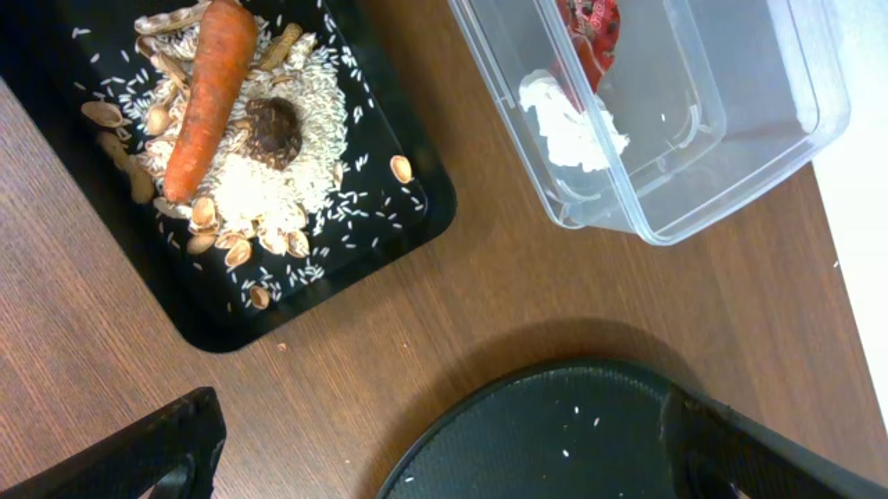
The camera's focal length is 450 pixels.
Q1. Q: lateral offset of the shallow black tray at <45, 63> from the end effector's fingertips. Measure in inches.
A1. 9.2 inches left

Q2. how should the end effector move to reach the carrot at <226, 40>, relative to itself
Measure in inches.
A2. 5.0 inches left, 2.7 inches up, 8.5 inches forward

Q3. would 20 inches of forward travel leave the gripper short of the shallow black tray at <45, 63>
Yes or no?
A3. No

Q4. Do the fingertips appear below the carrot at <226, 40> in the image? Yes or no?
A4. Yes

